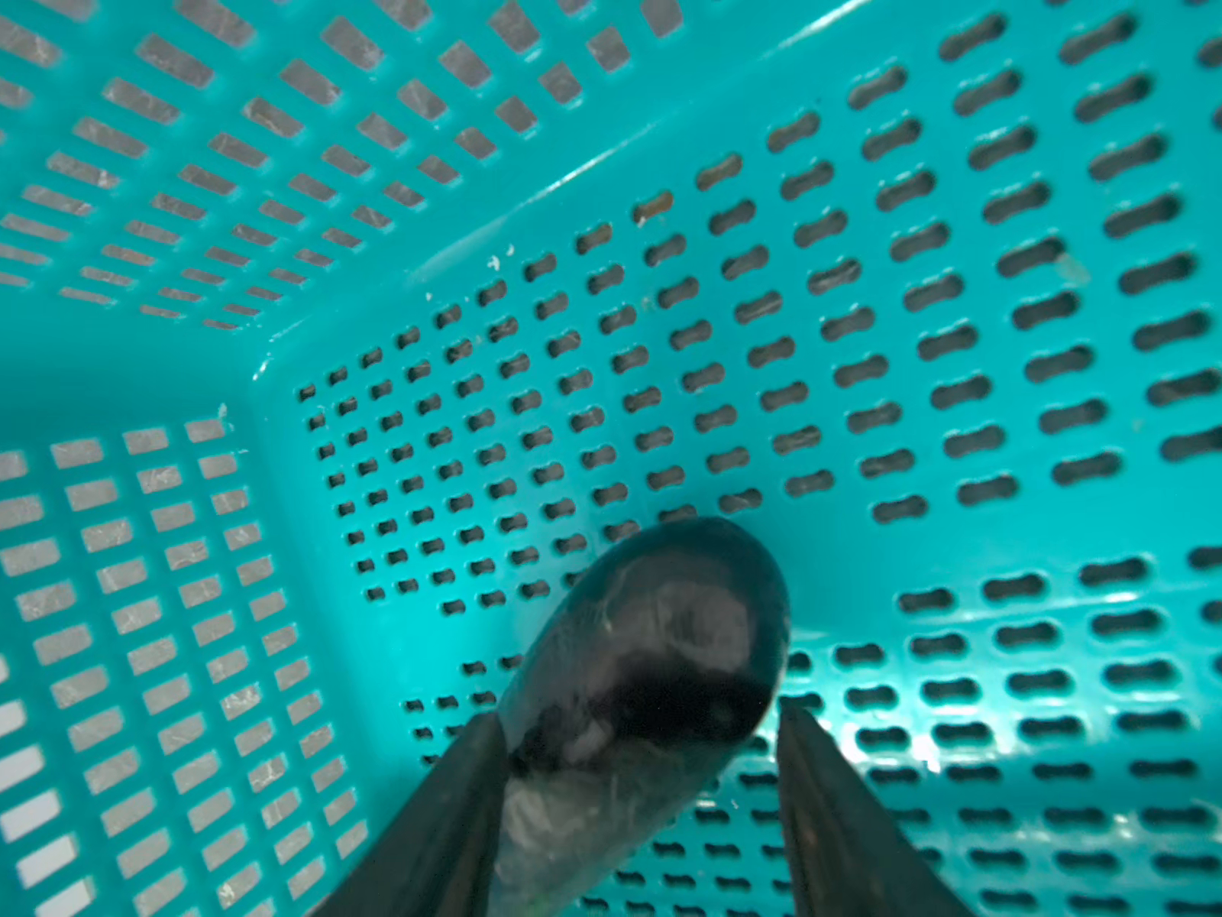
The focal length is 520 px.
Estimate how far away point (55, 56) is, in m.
0.08
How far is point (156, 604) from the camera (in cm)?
14.3
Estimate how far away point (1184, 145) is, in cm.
8.0
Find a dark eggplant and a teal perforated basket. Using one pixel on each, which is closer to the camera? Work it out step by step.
Dark eggplant: at (645, 682), depth ~ 9.1 cm
Teal perforated basket: at (365, 300), depth ~ 14.6 cm
Comparison: 9.1 < 14.6
Closer: dark eggplant
